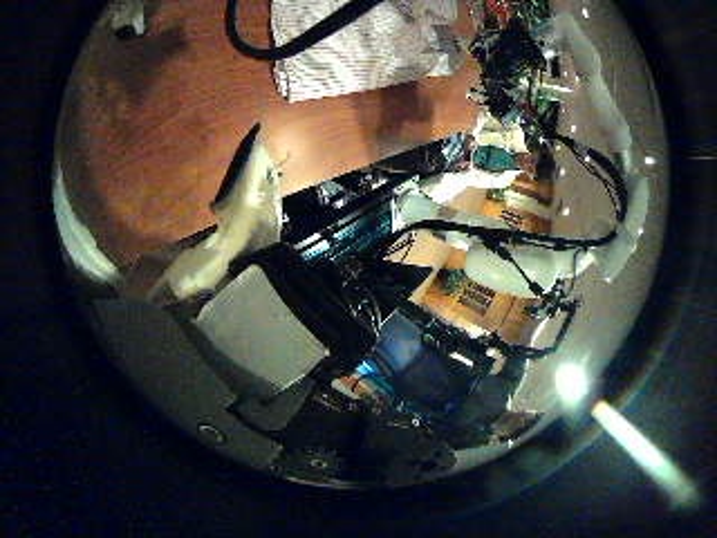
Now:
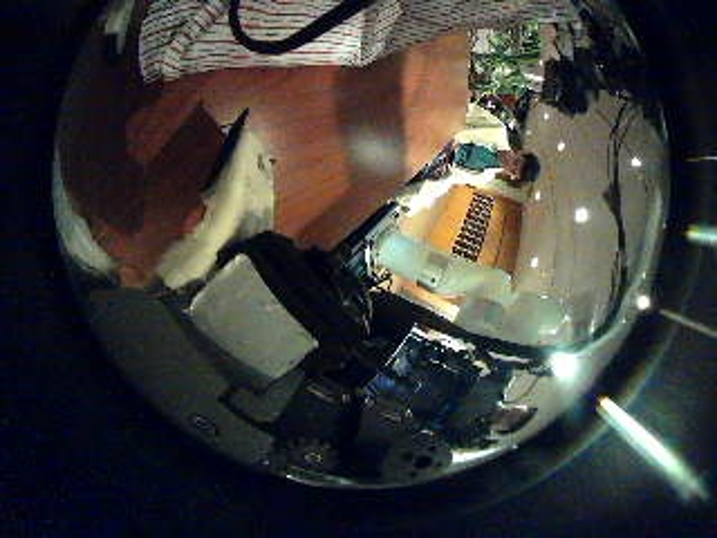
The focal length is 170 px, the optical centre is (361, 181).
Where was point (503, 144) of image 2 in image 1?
[520, 146]
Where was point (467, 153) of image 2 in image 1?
[486, 156]
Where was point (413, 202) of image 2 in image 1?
[435, 193]
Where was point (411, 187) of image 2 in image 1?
[431, 177]
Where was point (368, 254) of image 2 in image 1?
[393, 206]
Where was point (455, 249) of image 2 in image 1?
hidden
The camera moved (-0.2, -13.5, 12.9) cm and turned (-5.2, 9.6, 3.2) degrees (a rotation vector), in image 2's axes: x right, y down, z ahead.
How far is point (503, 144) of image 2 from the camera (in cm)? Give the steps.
In image 1: (520, 146)
Lens distortion: too large to triangulate
Estimated depth ≈ 85.8 cm
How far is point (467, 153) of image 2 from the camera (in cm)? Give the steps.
In image 1: (486, 156)
Lens distortion: too large to triangulate
Estimated depth ≈ 100.2 cm
